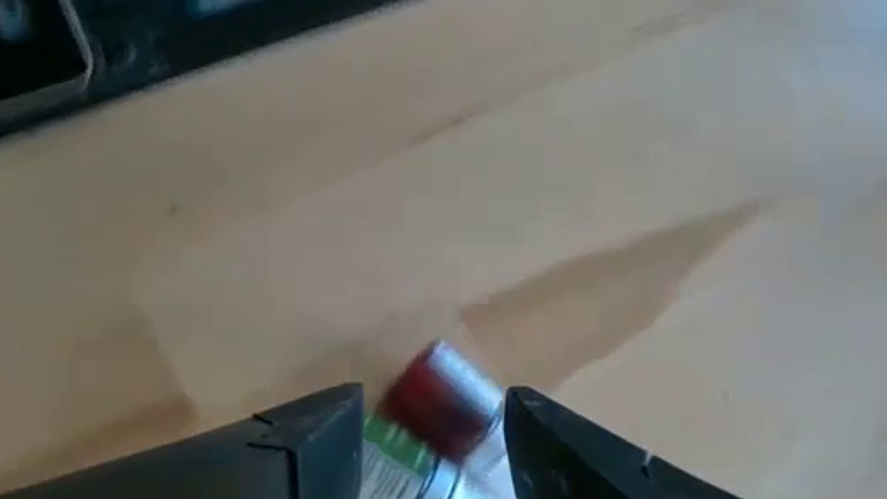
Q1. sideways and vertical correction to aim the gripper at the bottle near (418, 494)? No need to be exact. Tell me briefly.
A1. 0 cm left and 2 cm down, roughly.

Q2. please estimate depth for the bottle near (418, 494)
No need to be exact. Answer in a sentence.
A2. It's 12 cm away.

